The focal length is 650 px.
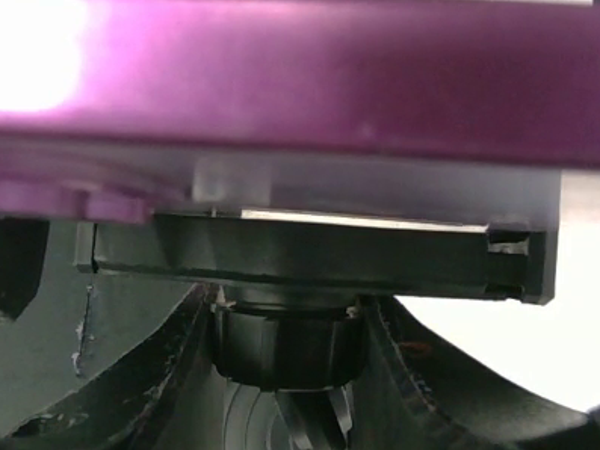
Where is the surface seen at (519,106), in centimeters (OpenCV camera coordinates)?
(1.6, -0.9, 4.7)

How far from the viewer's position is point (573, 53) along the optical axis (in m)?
0.046

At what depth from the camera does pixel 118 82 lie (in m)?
0.046

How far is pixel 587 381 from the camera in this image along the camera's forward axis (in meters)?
0.305

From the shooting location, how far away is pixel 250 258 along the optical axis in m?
0.118

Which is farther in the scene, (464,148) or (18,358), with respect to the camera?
(18,358)

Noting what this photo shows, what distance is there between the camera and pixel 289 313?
118 mm

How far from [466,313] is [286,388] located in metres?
0.251

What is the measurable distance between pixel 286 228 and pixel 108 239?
0.032 metres

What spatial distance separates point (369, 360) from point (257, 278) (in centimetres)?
3.0

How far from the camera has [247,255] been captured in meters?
0.118

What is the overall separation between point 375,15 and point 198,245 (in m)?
0.078

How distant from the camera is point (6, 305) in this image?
9.2 centimetres

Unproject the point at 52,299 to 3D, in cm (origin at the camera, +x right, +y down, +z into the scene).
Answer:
(-13.1, 3.9, 34.5)

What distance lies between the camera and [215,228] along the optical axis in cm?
11.8

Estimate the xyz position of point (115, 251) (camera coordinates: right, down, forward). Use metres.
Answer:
(-0.033, 0.005, 0.118)

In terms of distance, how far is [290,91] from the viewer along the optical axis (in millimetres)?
47

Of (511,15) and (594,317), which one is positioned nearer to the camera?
(511,15)

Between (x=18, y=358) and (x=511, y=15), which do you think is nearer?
(x=511, y=15)

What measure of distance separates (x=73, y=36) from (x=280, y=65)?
15mm

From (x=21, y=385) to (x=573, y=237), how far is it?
0.288m
